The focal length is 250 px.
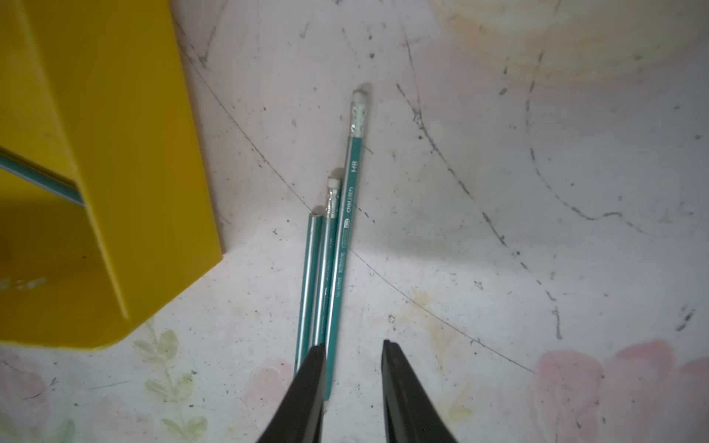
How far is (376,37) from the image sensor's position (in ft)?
0.373

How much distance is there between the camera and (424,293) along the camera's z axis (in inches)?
5.49

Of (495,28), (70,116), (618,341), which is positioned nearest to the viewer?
(70,116)

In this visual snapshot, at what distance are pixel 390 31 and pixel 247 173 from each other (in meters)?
0.096

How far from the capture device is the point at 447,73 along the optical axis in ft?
0.373

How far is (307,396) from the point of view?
0.068m

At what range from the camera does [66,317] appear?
0.324 ft

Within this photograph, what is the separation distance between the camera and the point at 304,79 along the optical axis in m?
0.121

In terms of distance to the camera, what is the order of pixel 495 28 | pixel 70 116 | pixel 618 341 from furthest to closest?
pixel 618 341
pixel 495 28
pixel 70 116

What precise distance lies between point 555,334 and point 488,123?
114 millimetres

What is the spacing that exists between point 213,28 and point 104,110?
0.216 ft

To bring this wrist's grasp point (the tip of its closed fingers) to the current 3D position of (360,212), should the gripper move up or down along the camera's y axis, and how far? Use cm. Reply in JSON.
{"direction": "up", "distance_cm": 5.3}

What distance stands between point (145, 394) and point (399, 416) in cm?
21.3

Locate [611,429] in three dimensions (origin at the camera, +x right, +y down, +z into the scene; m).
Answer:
(0.153, 0.117, 0.146)

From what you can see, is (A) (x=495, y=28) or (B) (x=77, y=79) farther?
(A) (x=495, y=28)

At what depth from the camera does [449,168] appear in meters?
0.123

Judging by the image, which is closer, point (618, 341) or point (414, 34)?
point (414, 34)

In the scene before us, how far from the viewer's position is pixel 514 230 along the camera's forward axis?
0.126m

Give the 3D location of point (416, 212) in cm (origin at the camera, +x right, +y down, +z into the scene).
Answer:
(3.4, -0.2, 13.0)

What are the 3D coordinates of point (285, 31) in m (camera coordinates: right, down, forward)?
(-0.031, -0.082, 0.117)

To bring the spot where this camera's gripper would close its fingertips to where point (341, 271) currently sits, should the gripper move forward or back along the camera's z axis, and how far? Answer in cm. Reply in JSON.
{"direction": "forward", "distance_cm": 4.3}

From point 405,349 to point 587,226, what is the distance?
0.112 meters

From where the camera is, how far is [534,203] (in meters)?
0.122

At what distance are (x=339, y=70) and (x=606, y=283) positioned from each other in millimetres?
168

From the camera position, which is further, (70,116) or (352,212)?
(352,212)

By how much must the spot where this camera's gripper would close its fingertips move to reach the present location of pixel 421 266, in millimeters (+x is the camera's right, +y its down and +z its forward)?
(38, -25, 41)

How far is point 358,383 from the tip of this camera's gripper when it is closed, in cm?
8.0
